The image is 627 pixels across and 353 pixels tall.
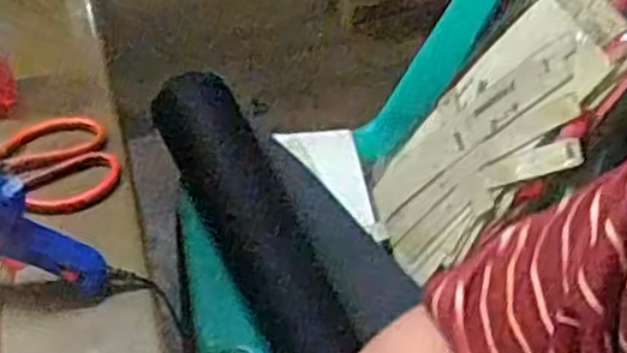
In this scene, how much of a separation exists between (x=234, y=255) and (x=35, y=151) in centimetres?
29.9

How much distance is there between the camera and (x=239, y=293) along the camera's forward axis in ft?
2.78

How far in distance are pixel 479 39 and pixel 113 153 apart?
0.49 metres

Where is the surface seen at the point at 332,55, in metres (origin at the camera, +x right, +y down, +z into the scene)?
(0.039, -0.279, 1.900)

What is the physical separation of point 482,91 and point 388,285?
225 millimetres

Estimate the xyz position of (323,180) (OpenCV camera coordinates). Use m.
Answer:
(0.010, 0.005, 0.998)

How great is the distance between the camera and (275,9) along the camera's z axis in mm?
1882

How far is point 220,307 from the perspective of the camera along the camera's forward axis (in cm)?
83.1

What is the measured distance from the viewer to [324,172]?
3.327 ft

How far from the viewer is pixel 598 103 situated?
0.79 m

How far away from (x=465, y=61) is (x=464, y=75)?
0.04 m

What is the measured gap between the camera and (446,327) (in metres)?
0.40

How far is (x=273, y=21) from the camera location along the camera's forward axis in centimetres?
186.9

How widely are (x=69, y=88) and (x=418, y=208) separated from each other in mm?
413

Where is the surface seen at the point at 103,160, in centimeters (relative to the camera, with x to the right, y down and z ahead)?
(-16.4, -1.3, 62.2)

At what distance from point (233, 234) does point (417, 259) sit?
0.20 m

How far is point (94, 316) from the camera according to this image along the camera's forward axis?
52.2cm

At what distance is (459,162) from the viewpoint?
0.89 meters
